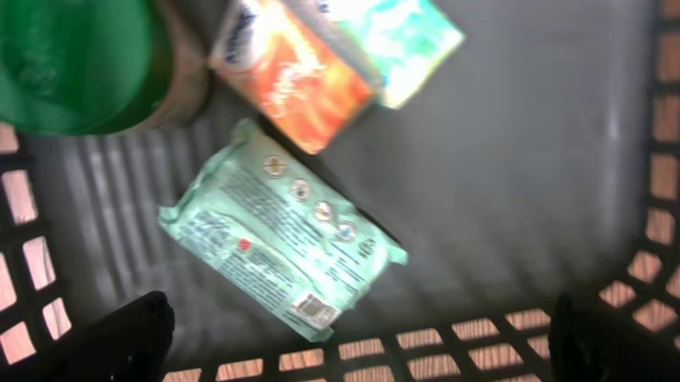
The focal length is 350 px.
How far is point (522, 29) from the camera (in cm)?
20.9
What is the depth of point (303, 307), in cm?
20.1
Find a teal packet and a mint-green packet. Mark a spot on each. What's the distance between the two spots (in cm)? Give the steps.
Teal packet: at (266, 223), depth ≈ 18.8 cm
Mint-green packet: at (402, 31), depth ≈ 17.9 cm
Offset in the image plane ≈ 12.4 cm
Depth offset = 18.8 - 17.9 = 0.9 cm
Straight-line distance = √(offset in the image plane² + depth offset²) = √(12.4² + 0.9²) = 12.4 cm
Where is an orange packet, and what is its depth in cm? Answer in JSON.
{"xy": [272, 58], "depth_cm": 16.5}
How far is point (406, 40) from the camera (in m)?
0.180
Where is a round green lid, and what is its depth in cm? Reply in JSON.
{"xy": [86, 48], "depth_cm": 11.1}
